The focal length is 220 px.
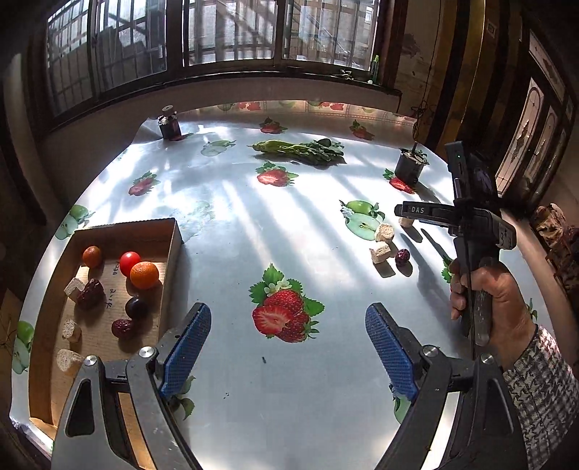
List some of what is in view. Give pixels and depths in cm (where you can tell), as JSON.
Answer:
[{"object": "worktop", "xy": [290, 398], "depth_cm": 16.3}, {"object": "dark stained-glass door", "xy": [536, 119]}]

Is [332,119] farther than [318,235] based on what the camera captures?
Yes

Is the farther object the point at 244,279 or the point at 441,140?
the point at 441,140

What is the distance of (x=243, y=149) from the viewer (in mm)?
457

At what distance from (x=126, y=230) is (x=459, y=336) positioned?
456mm

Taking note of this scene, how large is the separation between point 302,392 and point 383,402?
80 mm

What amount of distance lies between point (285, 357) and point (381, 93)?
142.4cm

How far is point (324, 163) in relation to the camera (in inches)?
17.02

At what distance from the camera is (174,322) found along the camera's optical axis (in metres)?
0.200

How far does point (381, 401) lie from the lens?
0.522 feet

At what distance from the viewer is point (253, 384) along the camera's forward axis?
6.70 inches

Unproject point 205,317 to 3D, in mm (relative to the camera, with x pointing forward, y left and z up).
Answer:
(106, 43, -38)

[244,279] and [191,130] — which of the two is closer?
[244,279]

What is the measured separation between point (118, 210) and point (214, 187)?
0.186m

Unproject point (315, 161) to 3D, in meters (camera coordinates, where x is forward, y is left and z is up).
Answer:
(0.421, -0.053, 0.163)

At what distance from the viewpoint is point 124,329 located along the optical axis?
16.7 cm

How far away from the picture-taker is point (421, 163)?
38.1cm

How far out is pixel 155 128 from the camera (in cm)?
51.3
